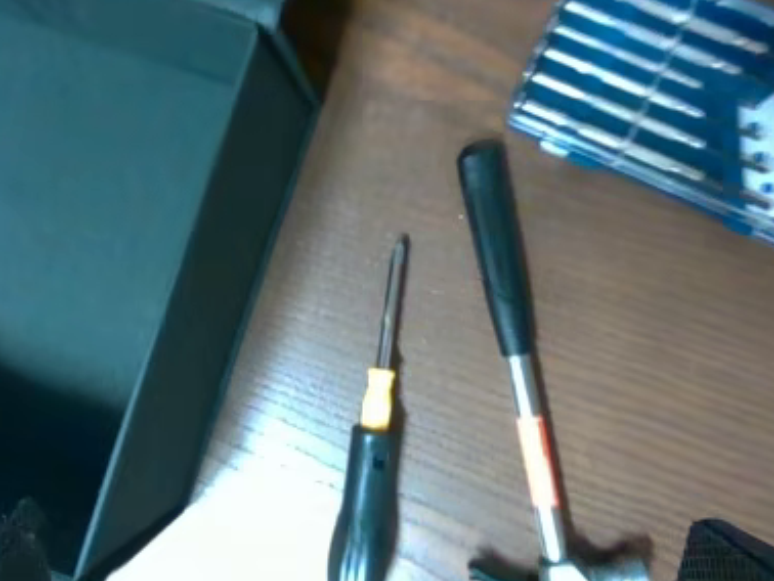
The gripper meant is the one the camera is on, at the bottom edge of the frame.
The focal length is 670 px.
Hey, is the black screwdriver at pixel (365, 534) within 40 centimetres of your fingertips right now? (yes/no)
Yes
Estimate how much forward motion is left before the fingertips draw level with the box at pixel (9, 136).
22.0 centimetres
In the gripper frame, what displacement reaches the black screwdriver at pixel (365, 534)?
Right: 0.3 centimetres; down: 10.7 centimetres; forward: 13.1 centimetres
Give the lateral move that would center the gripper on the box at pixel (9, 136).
Left: 15.0 centimetres
